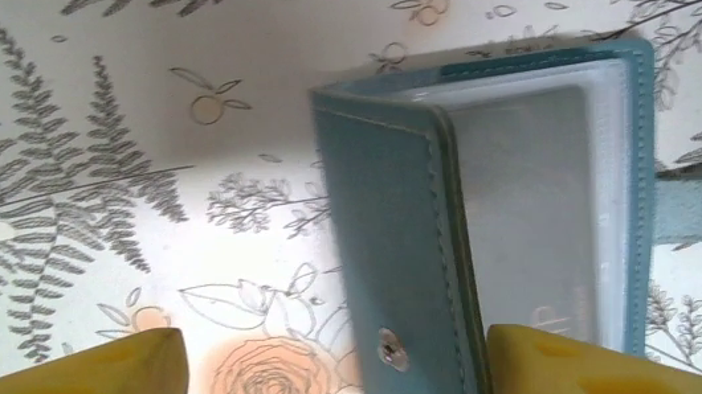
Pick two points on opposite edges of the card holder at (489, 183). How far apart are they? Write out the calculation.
Physical size ≈ 9.2 cm
Edge pixels: (346, 287), (649, 244)
Size in pixels = sqrt((649 - 346)^2 + (287 - 244)^2) = 306 px
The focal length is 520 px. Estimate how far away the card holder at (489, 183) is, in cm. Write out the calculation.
Depth = focal length * physical size / size in pixels = 520 * 9.2 / 306 = 15.6 cm
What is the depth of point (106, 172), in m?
0.141
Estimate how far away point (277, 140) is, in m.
0.142
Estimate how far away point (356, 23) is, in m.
0.135
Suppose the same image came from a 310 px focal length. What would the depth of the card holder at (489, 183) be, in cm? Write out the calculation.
Depth = focal length * physical size / size in pixels = 310 * 9.2 / 306 = 9.3 cm
